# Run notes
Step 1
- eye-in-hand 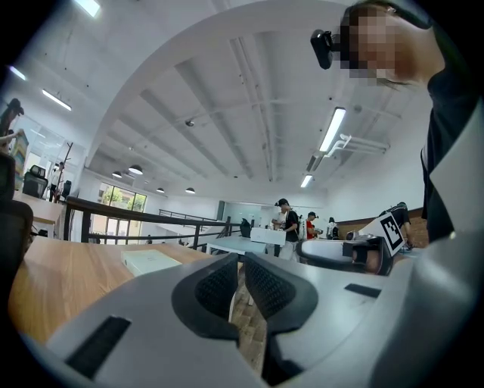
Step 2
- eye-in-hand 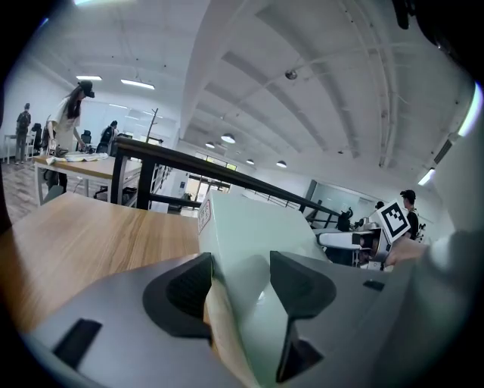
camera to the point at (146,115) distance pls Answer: About 343 cm.
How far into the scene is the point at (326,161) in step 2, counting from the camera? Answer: About 508 cm.
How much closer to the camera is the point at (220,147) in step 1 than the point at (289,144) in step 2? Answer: 118 cm.
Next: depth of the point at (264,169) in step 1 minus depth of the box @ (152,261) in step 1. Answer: About 509 cm.
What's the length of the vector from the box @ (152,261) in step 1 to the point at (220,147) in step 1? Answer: About 461 cm.
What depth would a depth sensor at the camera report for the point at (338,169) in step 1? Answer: About 355 cm.
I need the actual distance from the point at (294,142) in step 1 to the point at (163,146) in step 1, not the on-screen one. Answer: About 521 cm.
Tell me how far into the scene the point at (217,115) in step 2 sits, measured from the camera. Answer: About 486 cm.
